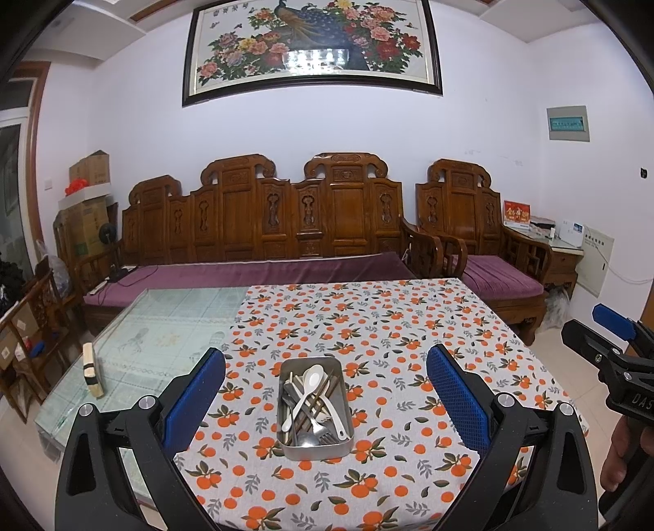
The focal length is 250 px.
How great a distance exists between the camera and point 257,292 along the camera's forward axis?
901 millimetres

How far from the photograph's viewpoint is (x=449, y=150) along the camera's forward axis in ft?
4.68

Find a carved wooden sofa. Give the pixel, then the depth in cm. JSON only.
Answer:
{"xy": [266, 221], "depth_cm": 152.9}

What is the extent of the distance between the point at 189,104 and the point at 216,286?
133.7 cm

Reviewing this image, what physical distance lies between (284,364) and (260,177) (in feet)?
4.40

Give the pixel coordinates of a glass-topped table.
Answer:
(164, 327)

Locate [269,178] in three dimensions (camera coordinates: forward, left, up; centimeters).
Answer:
(148.3, 35.8, 63.0)

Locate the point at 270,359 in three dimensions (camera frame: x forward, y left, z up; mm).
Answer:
(573, 134, -196)

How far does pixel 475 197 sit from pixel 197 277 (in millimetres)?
1885

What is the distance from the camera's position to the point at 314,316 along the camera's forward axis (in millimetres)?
746

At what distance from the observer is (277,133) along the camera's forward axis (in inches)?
55.15

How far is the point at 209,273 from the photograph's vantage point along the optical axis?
1362 millimetres

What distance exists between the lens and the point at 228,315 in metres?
0.76

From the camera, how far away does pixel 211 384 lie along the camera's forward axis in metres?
0.09

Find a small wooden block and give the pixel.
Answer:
[93,370]

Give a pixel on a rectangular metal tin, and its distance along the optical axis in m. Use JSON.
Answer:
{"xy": [315, 447], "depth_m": 0.320}

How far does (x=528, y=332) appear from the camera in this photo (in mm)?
1130

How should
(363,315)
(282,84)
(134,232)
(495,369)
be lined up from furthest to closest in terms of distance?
(134,232), (282,84), (363,315), (495,369)

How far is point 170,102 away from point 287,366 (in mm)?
1966

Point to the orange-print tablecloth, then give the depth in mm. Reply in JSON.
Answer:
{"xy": [388, 327], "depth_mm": 684}

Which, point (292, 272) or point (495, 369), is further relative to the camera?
point (292, 272)

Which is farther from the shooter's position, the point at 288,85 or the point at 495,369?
the point at 288,85
